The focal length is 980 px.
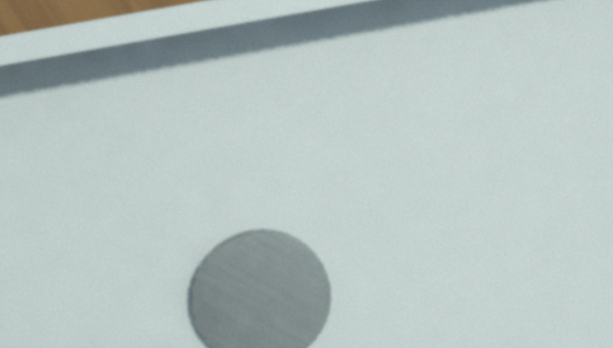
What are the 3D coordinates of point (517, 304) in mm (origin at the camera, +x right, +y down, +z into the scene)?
(32, 20, 149)

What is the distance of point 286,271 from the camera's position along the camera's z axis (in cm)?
14.2

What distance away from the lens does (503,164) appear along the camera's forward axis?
14.5 cm

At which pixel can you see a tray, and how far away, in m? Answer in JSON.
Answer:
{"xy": [434, 198], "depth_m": 0.145}

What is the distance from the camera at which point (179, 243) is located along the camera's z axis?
14.2cm

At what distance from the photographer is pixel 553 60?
0.143m

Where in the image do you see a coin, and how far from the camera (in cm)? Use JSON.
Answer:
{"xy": [260, 297], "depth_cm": 14.2}

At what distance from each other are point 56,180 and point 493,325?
69mm

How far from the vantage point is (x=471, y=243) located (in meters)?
0.147

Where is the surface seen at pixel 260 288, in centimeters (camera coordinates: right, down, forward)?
(-0.7, 1.7, 14.2)

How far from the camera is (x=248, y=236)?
0.461ft

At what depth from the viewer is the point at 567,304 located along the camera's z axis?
0.492 ft

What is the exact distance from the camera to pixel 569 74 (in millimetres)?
144
